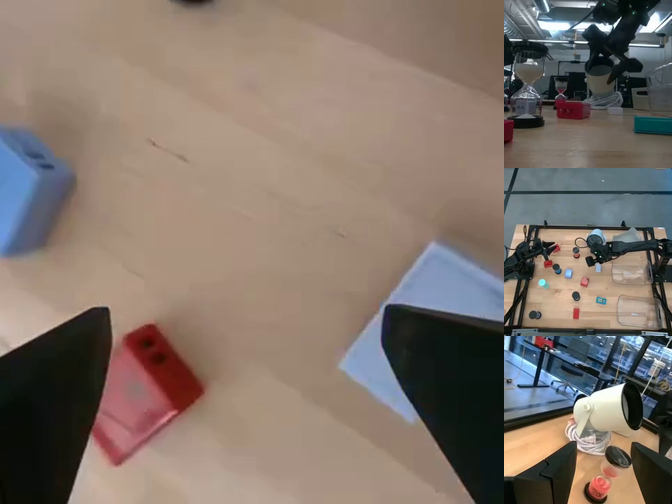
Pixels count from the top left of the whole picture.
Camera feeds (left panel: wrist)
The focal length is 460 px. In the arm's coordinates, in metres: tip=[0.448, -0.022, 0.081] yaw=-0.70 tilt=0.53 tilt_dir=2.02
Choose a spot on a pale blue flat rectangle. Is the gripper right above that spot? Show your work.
Pale blue flat rectangle: pixel (449, 285)
Going straight down, the gripper lands at: (339, 266)
Gap right in the image ≈ 0.041 m
Gap up in the image ≈ -0.003 m
Image right, in the arm's axes = (cos(yaw), sin(yaw)) = (cos(-0.70), sin(-0.70)) = (0.765, -0.644)
Image up, in the arm's axes = (-sin(yaw), cos(yaw)) = (0.644, 0.765)
Move = gap right * image right + gap up * image up = 0.041 * (0.765, -0.644) + (-0.003) * (0.644, 0.765) = (0.029, -0.029) m
New position = tip + move = (0.448, -0.022) + (0.029, -0.029) = (0.477, -0.051) m
Length of the move = sqrt(0.029^2 + (-0.029)^2) = 0.041 m
Lined up (within 0.02 m)? 0.041 >= 0.02, so no
